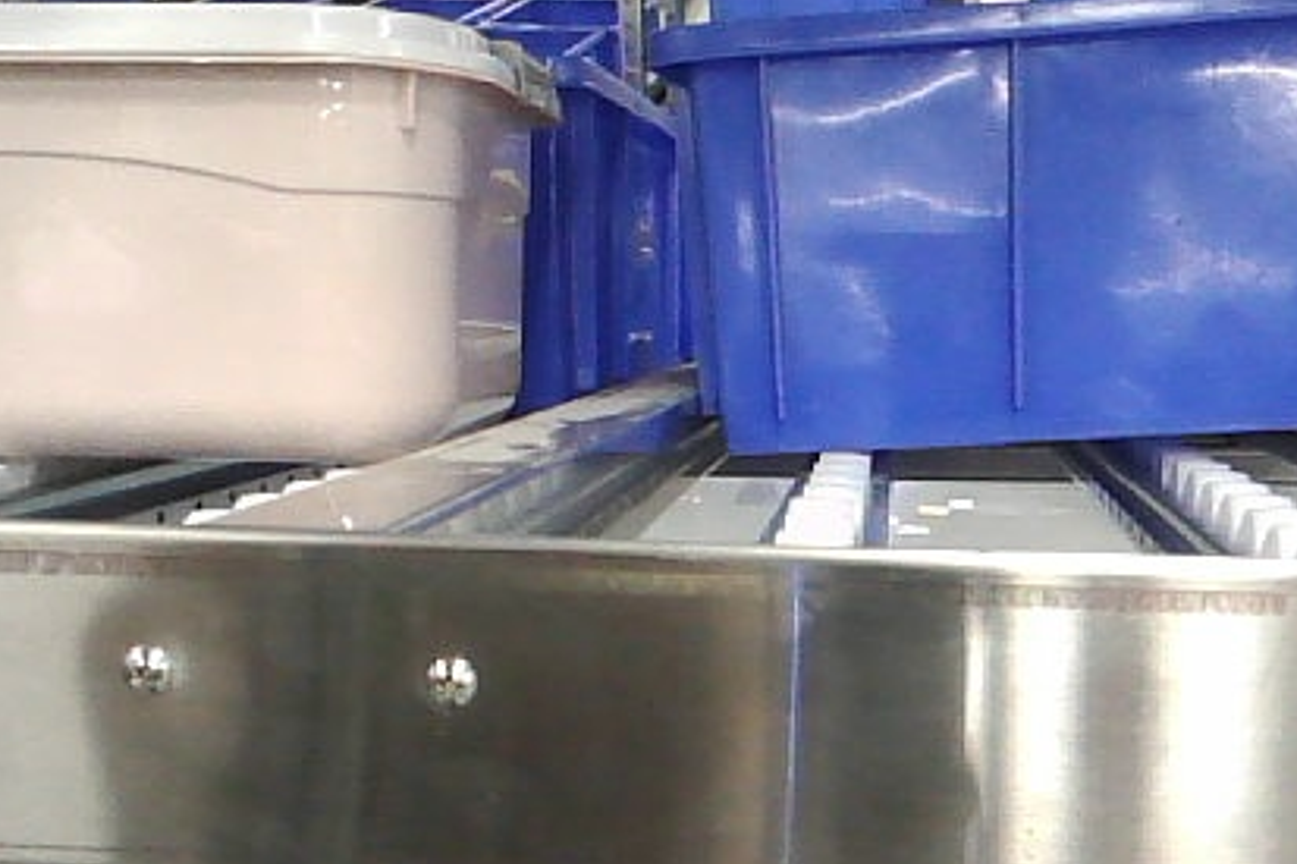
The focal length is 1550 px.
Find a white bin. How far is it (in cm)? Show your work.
Pixel: (120, 237)
Endpoints: (164, 4), (164, 457)
Apparent span = 457 - 4 = 453 px
Actual span ~ 15.2 cm
Distance from the camera = focal length * actual span / apparent span = 1550 * 15.2 / 453 = 52.0 cm
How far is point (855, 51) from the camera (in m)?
0.597
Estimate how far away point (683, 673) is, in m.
0.281
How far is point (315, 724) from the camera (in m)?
0.290
